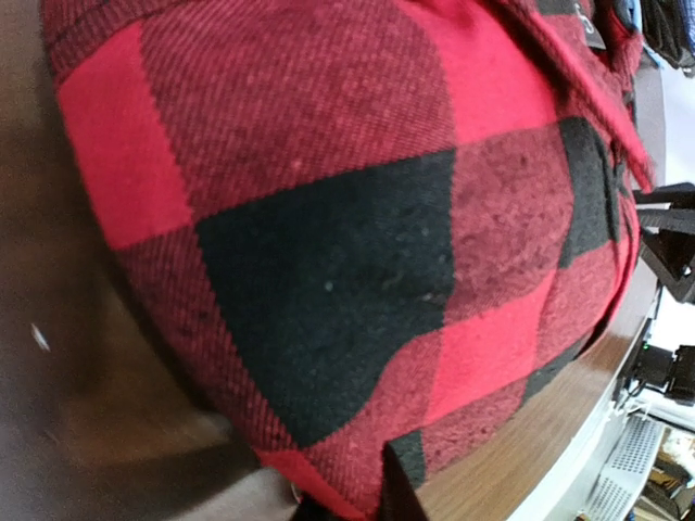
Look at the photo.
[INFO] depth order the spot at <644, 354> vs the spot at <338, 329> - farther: the spot at <644, 354>
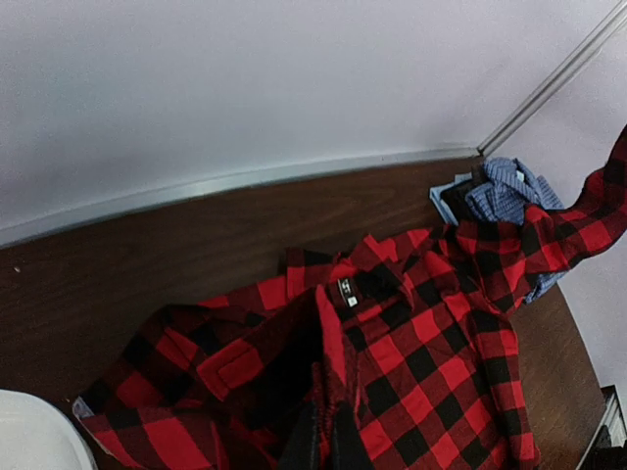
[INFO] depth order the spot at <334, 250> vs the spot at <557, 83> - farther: the spot at <557, 83>
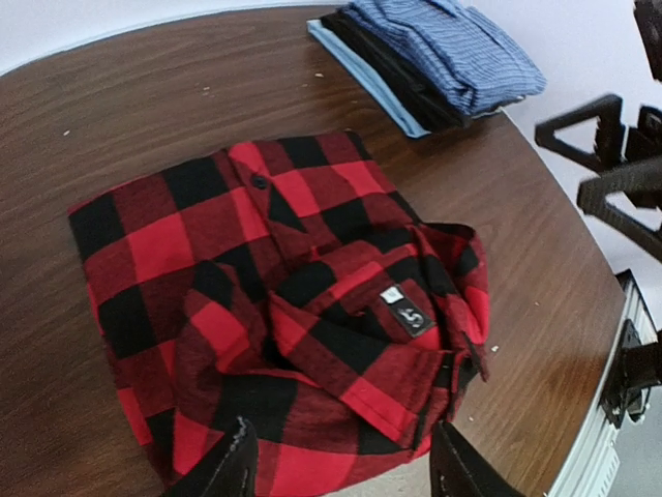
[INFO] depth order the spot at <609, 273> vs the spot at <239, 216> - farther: the spot at <609, 273>
